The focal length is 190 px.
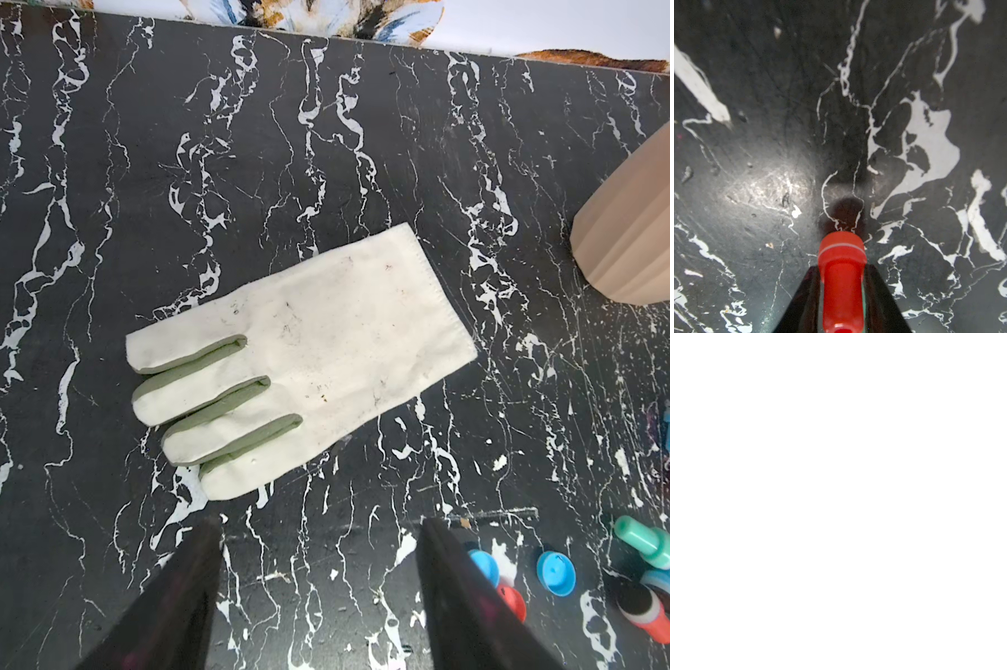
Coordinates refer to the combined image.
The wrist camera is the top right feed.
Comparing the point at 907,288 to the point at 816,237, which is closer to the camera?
the point at 816,237

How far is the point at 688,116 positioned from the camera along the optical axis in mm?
72

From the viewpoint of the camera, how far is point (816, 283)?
0.266ft

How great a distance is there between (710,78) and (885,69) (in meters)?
0.06

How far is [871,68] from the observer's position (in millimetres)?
64

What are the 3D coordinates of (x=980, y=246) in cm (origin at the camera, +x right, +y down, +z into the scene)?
(8.3, 4.4, 10.8)

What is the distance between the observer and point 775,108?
7.1cm

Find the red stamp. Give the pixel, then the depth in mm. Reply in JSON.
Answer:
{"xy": [842, 251], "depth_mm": 89}

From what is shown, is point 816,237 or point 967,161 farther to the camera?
point 816,237

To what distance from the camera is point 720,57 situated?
63mm

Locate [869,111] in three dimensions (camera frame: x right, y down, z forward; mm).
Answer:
(11, -19, 71)

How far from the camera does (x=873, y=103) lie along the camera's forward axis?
69mm

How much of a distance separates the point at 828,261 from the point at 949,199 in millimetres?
66

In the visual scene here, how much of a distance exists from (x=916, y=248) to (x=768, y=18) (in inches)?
4.78

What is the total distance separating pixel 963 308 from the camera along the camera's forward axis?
0.14m

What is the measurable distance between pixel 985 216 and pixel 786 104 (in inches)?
4.35

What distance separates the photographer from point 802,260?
115mm
